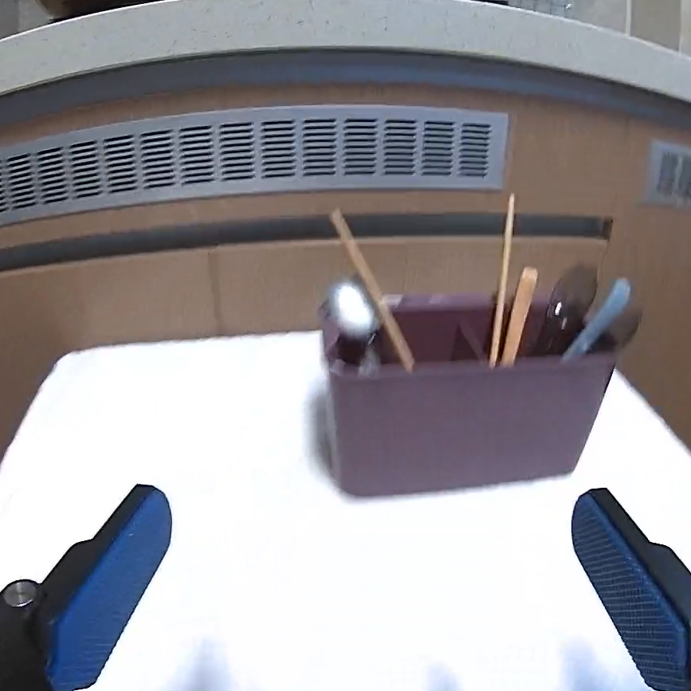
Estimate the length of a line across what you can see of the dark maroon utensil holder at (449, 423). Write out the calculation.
Physical size ≈ 12.9 cm
Edge pixels: (465, 296), (479, 485)
Size in pixels = √((479 − 465)² + (485 − 296)²) = 190 px
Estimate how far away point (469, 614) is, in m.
0.237
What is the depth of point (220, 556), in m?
0.265
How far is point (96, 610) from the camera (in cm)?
7.2
